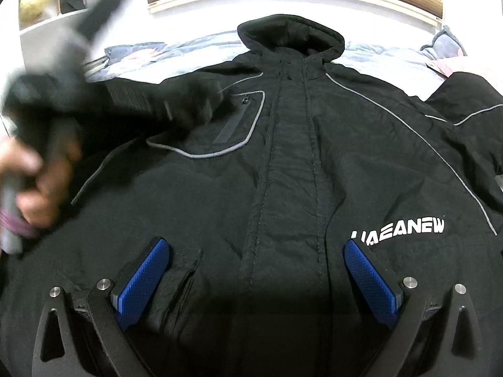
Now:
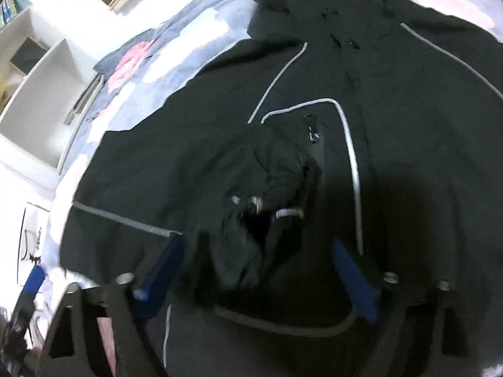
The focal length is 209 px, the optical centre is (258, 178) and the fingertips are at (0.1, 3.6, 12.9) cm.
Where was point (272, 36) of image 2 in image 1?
[245, 63]
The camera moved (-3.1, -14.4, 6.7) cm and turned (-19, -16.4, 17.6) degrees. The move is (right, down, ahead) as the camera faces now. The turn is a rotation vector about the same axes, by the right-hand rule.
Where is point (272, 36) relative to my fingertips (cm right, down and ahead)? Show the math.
Match in image 1: (245, 63)
Lens distortion: noticeable, but triangulation still works here
Corrected for the turn = (245, 63) rotated by (19, 16.4, -17.6) degrees = (253, -48)
Disparity in y = -48 - 36 = -84 px
Pixels from centre = -48 - 178 = -226 px
Depth = (focal length · move down - pixels from centre · move ahead) / disparity = (209 · (-14.4) - (-226) · 6.7) / (-84) = (-3009.6 - (-1514.2)) / (-84) = -1495.4 / (-84) = 17.8 cm
Right of the camera ≈ 1.4 cm
Down from the camera ≈ -14.7 cm
From the fingertips = (right, down, depth) - fingertips = (1.4, -14.7, 17.8) - (0.1, 3.6, 12.9) = (1.3, -18.3, 4.9) cm
Between the fingers? no
